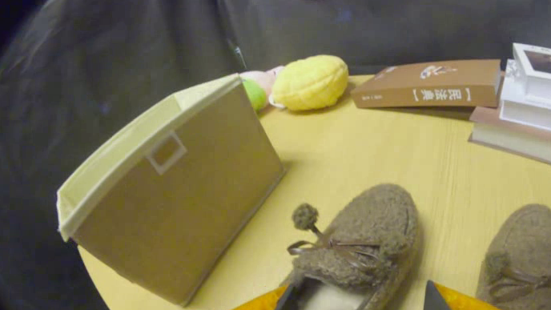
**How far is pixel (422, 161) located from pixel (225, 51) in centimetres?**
About 100.6 centimeters.

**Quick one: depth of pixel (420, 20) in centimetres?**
About 58.6 centimeters.

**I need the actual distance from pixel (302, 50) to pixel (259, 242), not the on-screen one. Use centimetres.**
About 83.8 centimeters.

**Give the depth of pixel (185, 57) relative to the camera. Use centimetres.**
About 92.6 centimeters.

